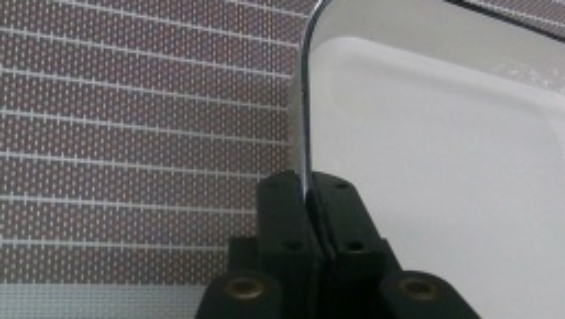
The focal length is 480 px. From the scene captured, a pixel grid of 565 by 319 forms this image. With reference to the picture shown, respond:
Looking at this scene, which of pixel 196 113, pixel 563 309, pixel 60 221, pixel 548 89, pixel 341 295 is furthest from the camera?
pixel 548 89

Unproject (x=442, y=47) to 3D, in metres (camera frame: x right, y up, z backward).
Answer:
(0.065, 0.045, -0.199)

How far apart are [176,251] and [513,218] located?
0.14m

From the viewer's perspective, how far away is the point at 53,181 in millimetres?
141

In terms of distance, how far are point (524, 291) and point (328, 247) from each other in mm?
154

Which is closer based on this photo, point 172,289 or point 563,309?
point 172,289

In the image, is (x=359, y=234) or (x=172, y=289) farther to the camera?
(x=172, y=289)

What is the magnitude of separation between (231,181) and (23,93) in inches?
2.81

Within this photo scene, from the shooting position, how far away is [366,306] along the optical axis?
0.08 meters

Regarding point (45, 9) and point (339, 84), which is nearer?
point (45, 9)

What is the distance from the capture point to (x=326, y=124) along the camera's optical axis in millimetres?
179

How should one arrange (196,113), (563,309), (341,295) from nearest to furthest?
(341,295)
(196,113)
(563,309)

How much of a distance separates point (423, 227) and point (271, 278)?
12.7 centimetres

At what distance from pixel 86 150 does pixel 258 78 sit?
66 millimetres

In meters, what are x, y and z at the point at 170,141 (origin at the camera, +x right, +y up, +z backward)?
(-0.038, 0.006, -0.159)

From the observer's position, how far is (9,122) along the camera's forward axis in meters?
0.14

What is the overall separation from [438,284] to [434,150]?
132 mm

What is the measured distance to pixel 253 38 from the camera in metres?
0.18

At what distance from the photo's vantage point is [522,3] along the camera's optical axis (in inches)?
9.64

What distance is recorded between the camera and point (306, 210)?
0.10 meters

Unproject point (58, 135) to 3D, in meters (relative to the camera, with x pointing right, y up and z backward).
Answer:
(-0.069, 0.007, -0.144)

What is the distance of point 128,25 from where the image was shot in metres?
0.16

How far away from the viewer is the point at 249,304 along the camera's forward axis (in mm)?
68
